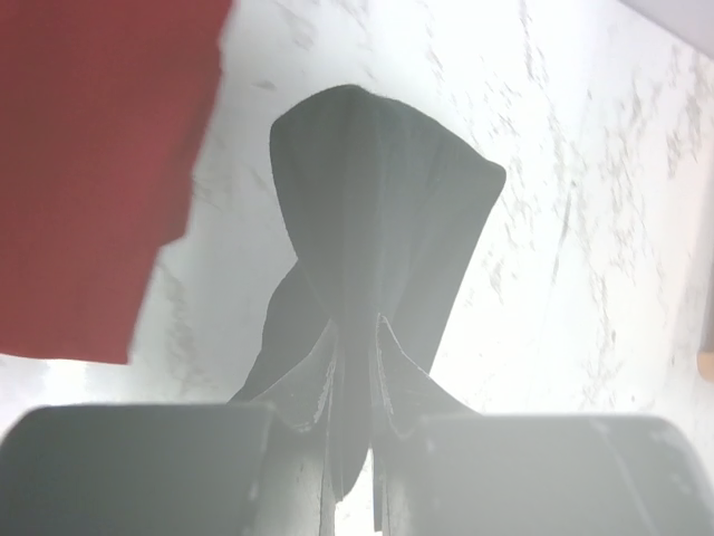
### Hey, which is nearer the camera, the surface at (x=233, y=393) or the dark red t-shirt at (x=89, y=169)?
The dark red t-shirt at (x=89, y=169).

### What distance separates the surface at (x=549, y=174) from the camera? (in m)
0.398 m.

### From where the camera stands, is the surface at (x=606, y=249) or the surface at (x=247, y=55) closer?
The surface at (x=247, y=55).

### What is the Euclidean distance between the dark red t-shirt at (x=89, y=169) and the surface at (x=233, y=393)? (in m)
0.167 m.

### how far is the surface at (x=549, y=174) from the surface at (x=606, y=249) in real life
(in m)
0.115 m.

